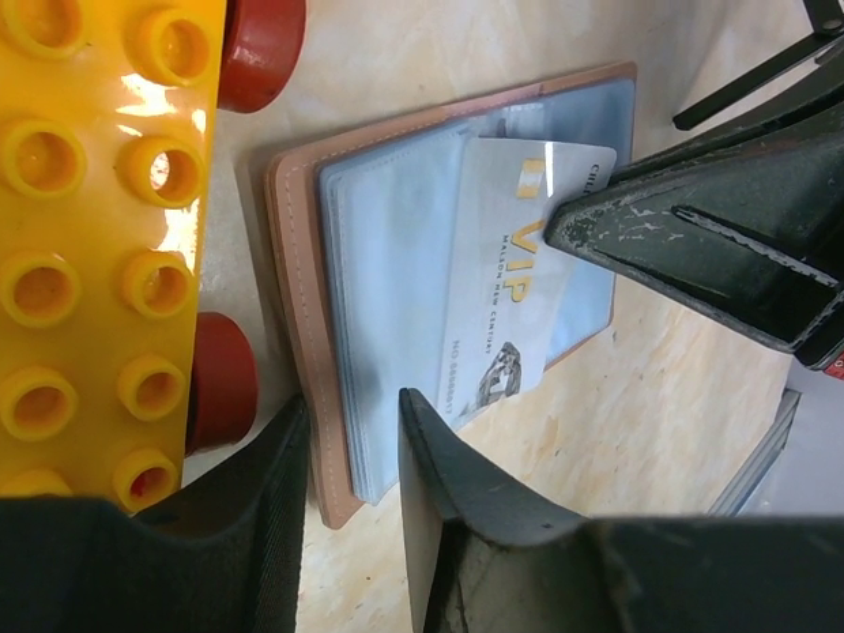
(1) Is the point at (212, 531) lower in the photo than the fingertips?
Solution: yes
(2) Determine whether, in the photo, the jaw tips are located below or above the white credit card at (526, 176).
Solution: below
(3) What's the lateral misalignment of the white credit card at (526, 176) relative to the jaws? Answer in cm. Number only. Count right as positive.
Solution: 4.9
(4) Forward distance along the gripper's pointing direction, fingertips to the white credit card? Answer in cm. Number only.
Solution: 6.1
